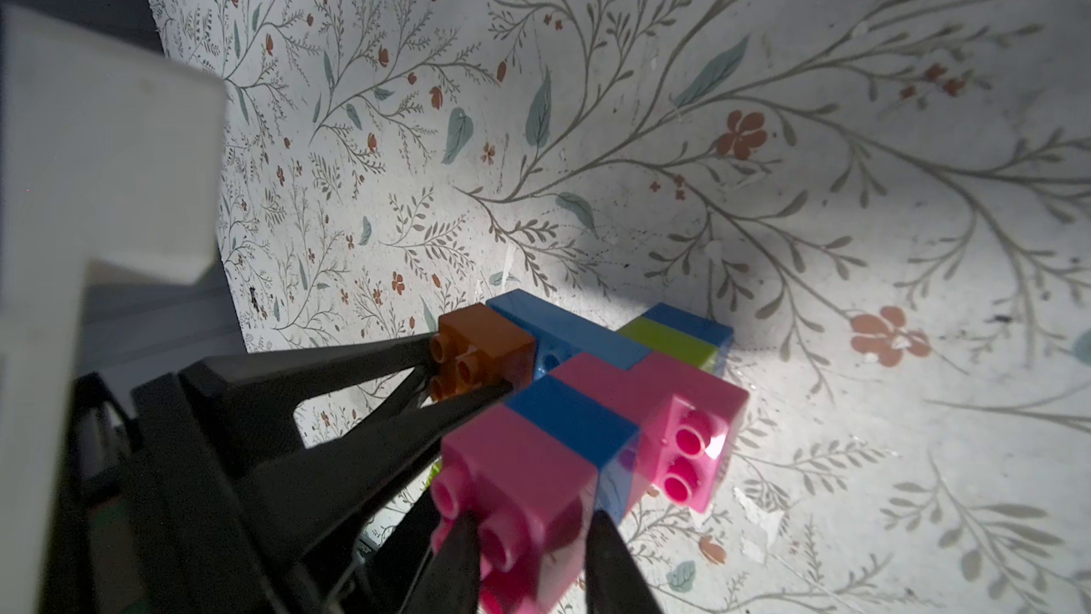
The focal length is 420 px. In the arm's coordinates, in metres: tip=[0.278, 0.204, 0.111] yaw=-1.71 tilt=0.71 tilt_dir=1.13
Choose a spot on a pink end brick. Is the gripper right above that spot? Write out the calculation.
Pink end brick: at (514, 463)
Going straight down, the gripper lands at: (542, 532)
Gap right in the picture ~ -0.005 m
Gap up in the picture ~ 0.015 m
Picture right, in the arm's axes = (cos(yaw), sin(yaw)) = (cos(-1.71), sin(-1.71)) = (-0.139, -0.990)
Picture up, in the arm's axes = (-sin(yaw), cos(yaw)) = (0.990, -0.139)
Move = gap right * picture right + gap up * picture up = -0.005 * (-0.139, -0.990) + 0.015 * (0.990, -0.139) = (0.016, 0.003) m
Target = tip + move = (0.278, 0.204) + (0.016, 0.003) = (0.294, 0.207) m
Length of the move = sqrt(0.016**2 + 0.003**2) = 0.016 m
Lined up (within 0.02 m)? 0.016 < 0.02, so yes
